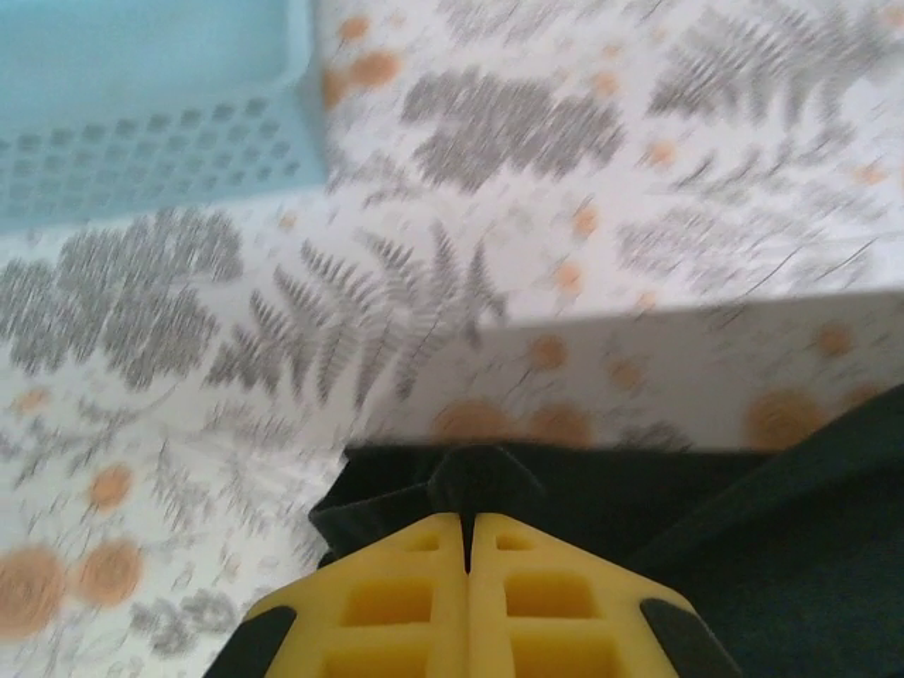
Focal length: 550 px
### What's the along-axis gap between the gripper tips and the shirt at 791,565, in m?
0.08

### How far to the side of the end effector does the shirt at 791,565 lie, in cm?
right: 13

